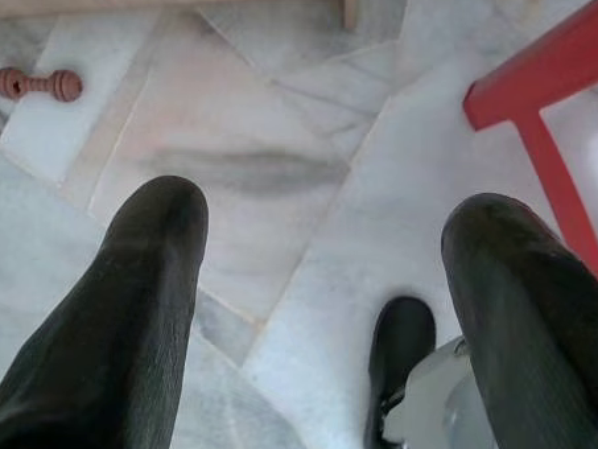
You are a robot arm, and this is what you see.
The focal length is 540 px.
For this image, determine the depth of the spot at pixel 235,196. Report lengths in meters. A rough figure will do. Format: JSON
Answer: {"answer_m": 0.66}
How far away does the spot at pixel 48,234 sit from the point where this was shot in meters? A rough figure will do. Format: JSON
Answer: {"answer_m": 0.68}
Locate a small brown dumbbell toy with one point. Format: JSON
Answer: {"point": [38, 83]}
